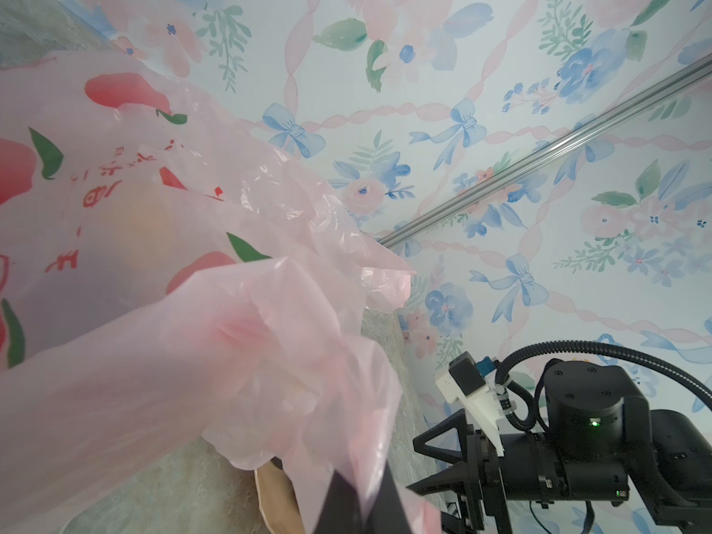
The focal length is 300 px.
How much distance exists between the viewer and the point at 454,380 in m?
0.314

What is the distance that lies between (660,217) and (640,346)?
284 mm

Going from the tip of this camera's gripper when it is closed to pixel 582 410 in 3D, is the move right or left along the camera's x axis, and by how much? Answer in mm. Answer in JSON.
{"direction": "right", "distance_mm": 183}

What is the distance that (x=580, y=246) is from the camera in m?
0.741

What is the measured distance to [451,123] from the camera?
70.1cm

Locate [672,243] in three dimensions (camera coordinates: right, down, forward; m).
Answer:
(0.705, -0.049, 0.641)

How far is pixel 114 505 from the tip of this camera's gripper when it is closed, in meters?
0.279

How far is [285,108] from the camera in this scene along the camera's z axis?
23.21 inches

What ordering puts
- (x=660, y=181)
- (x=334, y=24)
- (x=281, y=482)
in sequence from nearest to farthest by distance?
(x=281, y=482), (x=334, y=24), (x=660, y=181)

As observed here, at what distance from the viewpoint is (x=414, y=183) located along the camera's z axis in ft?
2.779

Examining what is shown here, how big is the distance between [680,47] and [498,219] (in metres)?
0.493

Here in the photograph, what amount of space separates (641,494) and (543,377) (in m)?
0.112

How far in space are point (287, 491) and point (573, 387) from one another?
1.082 feet

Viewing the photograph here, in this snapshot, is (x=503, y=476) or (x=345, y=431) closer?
(x=345, y=431)

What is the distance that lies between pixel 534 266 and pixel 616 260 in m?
0.172

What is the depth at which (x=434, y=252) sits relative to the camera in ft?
3.152

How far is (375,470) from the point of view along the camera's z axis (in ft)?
0.234

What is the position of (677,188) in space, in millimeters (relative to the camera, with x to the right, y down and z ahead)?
(737, -168, 662)

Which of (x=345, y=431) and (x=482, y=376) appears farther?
(x=482, y=376)

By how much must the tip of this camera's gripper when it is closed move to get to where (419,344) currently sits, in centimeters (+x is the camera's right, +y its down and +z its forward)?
(19.3, 17.1, 81.4)

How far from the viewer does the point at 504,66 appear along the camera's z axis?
2.018 ft

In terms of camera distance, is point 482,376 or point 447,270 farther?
point 447,270

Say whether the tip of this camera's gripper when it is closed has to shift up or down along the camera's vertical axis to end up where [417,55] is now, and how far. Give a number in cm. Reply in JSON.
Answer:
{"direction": "up", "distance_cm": 42.0}

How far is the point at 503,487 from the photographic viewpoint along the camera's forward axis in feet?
0.887

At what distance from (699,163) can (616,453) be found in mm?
773

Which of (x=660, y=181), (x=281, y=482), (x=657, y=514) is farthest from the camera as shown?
(x=660, y=181)

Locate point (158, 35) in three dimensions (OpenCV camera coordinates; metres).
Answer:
(-0.288, -0.316, 0.453)
